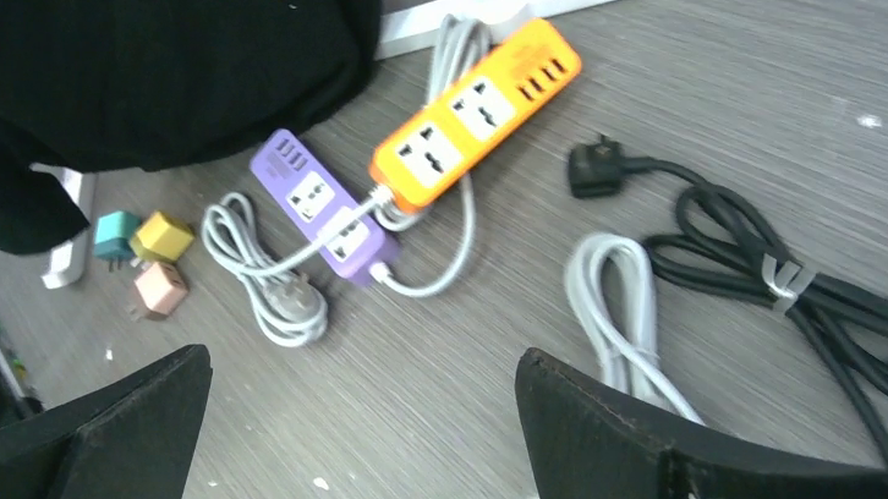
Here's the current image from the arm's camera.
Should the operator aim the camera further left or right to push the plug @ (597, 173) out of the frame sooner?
Left
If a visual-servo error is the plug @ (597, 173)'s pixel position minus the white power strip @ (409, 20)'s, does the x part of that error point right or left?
Right
